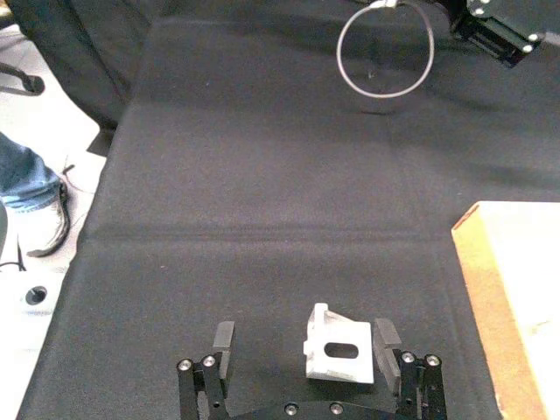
Input: depth check: the surface at (279, 233) vs the point at pixel (340, 354), which is farther
Answer in a sentence.
Output: The farther one is the surface at (279, 233).
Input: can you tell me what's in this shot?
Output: A gripper's view of a dark cloth-covered surface with a pale slotted part near the jaws, a cardboard box at the right, a loop of pale cable at the top and someone's foot at the left.
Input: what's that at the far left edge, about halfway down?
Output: It's part of a person's leg and foot, in blue jeans and a shoe.
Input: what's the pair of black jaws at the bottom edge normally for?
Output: gripping and holding parts
Input: Is the surface at (513, 266) nearer to the point the photo was taken from than the surface at (157, 393)? Answer yes or no.
Output: No
